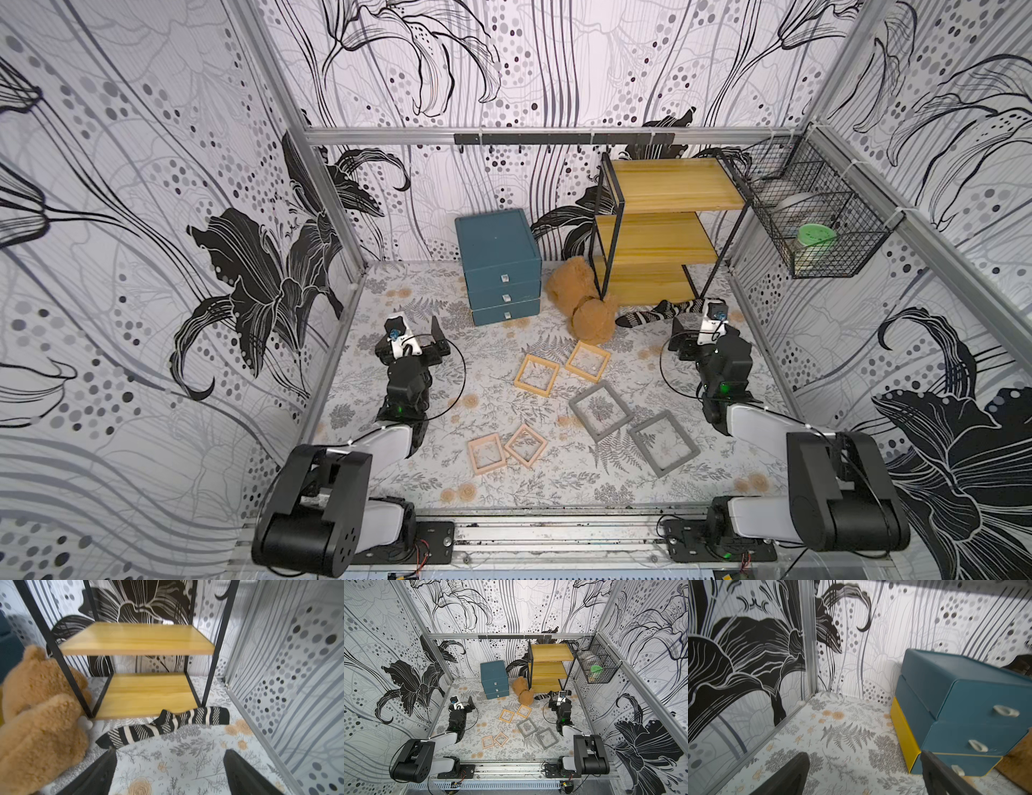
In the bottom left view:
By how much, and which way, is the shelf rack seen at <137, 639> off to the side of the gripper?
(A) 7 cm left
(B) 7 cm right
A

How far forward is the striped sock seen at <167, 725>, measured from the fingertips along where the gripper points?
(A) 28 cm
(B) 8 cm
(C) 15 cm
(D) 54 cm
C

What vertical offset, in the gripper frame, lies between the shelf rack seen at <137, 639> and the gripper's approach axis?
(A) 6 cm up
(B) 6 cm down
A

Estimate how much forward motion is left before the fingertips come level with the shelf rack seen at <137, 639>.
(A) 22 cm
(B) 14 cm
A

